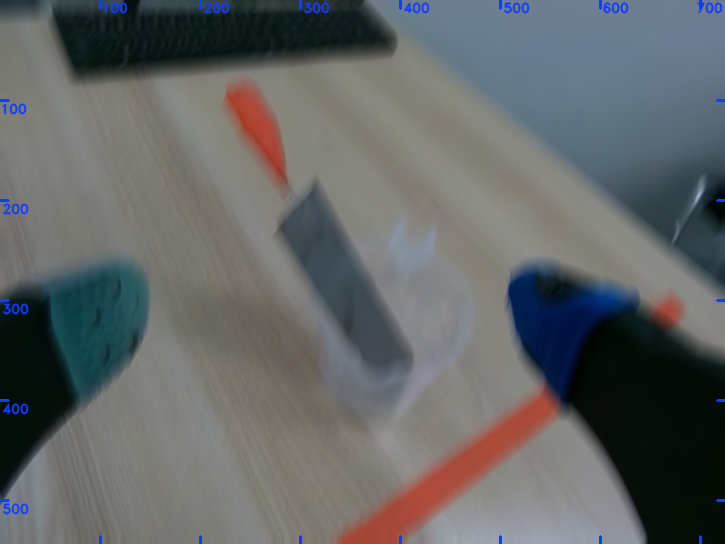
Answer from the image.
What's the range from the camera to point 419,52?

0.643 metres.

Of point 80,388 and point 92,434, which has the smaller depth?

Point 80,388.

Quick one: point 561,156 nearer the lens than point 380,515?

No.

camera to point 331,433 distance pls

0.282 metres.

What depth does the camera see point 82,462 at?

0.245 metres.

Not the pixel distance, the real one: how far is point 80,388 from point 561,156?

0.927 metres.

